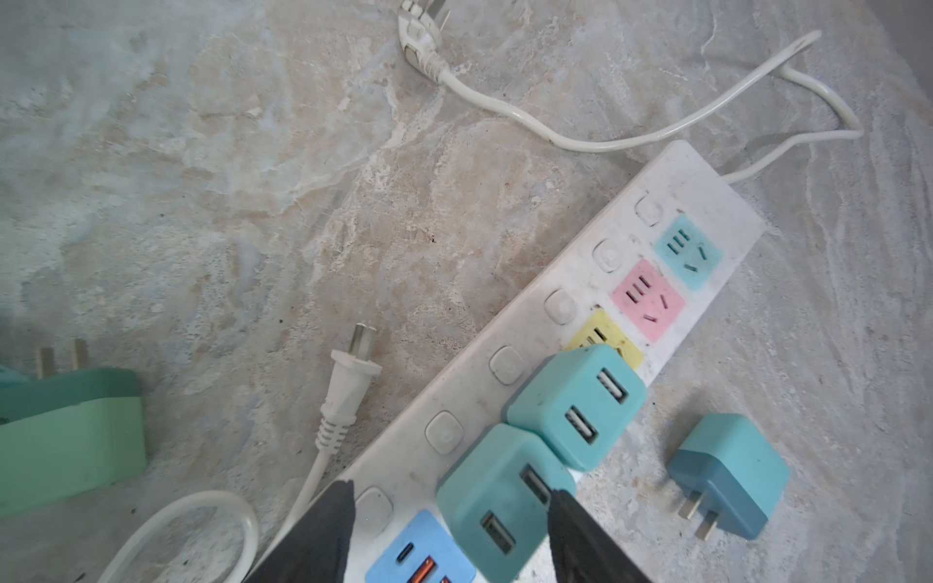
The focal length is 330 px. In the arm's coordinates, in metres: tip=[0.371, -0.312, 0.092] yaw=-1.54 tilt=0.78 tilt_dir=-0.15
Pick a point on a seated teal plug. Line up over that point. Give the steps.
Seated teal plug: pixel (500, 505)
Going straight down, the gripper lands at: (435, 464)
Gap right in the image ≈ 0.015 m
Gap up in the image ≈ -0.006 m
Image right, in the arm's axes = (cos(yaw), sin(yaw)) = (cos(-1.54), sin(-1.54)) = (0.031, -1.000)
Image up, in the arm's axes = (-sin(yaw), cos(yaw)) = (1.000, 0.031)
Move = gap right * image right + gap up * image up = 0.015 * (0.031, -1.000) + (-0.006) * (1.000, 0.031) = (-0.006, -0.015) m
Goal = tip + move = (0.371, -0.312) + (-0.006, -0.015) = (0.365, -0.327) m
Distance to move = sqrt((-0.006)^2 + (-0.015)^2) = 0.016 m
Lined up before the move (within 0.02 m)? 0.016 < 0.02, so yes
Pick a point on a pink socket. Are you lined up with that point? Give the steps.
Pink socket: pixel (648, 300)
Going straight down, the gripper lands at: (435, 464)
Gap right in the image ≈ 0.114 m
Gap up in the image ≈ 0.073 m
Image right, in the arm's axes = (cos(yaw), sin(yaw)) = (cos(-1.54), sin(-1.54)) = (0.031, -1.000)
Image up, in the arm's axes = (-sin(yaw), cos(yaw)) = (1.000, 0.031)
Move = gap right * image right + gap up * image up = 0.114 * (0.031, -1.000) + 0.073 * (1.000, 0.031) = (0.077, -0.112) m
Goal = tip + move = (0.371, -0.312) + (0.077, -0.112) = (0.448, -0.424) m
Distance to move = sqrt(0.077^2 + (-0.112)^2) = 0.136 m
Lined up (within 0.02 m)? 0.136 >= 0.02, so no
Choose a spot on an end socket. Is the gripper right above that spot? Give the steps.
End socket: pixel (686, 253)
Going straight down, the gripper lands at: (435, 464)
Gap right in the image ≈ 0.143 m
Gap up in the image ≈ 0.100 m
Image right, in the arm's axes = (cos(yaw), sin(yaw)) = (cos(-1.54), sin(-1.54)) = (0.031, -1.000)
Image up, in the arm's axes = (-sin(yaw), cos(yaw)) = (1.000, 0.031)
Move = gap right * image right + gap up * image up = 0.143 * (0.031, -1.000) + 0.100 * (1.000, 0.031) = (0.104, -0.140) m
Goal = tip + move = (0.371, -0.312) + (0.104, -0.140) = (0.475, -0.452) m
Distance to move = sqrt(0.104^2 + (-0.140)^2) = 0.174 m
Lined up (within 0.02 m)? 0.174 >= 0.02, so no
